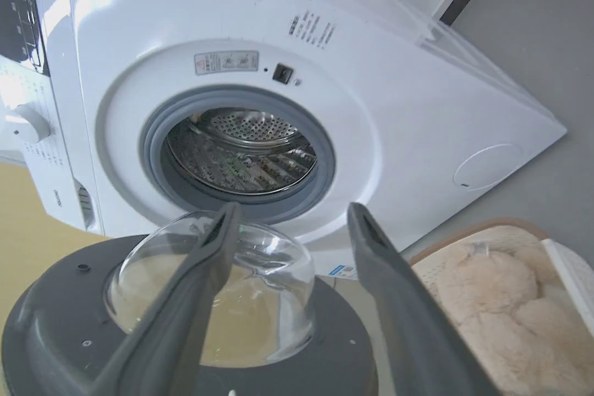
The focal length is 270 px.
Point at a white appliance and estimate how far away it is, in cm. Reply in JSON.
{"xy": [296, 108], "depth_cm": 38.4}
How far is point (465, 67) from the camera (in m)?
0.321
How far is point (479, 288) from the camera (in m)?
0.391
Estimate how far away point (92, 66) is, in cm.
33.6
